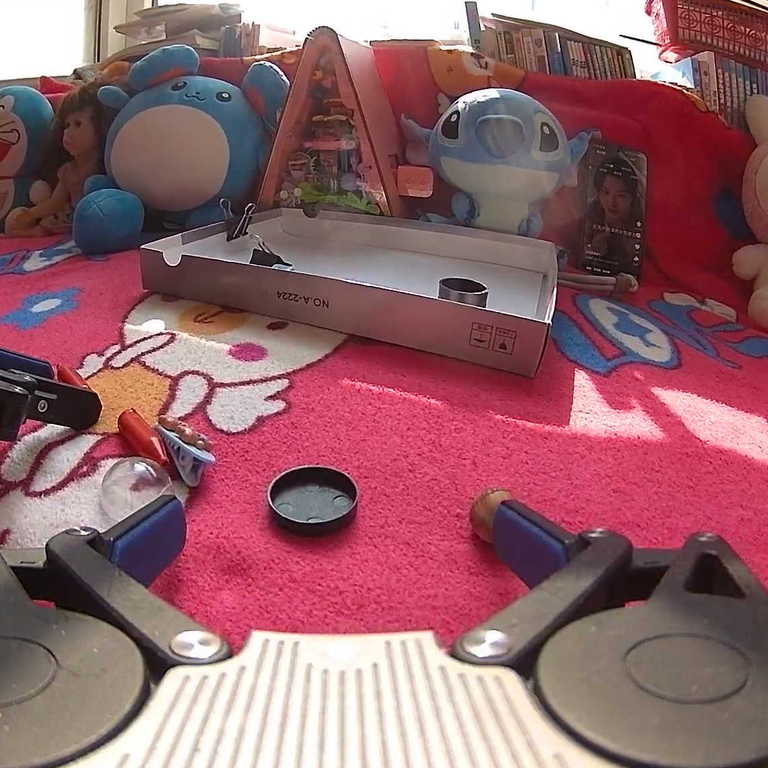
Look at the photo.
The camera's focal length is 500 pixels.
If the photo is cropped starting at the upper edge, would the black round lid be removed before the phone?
no

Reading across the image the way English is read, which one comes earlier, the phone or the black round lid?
the black round lid

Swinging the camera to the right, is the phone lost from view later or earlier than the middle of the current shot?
later

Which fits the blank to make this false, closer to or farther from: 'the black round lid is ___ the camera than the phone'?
farther from

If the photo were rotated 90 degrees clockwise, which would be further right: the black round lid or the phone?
the phone

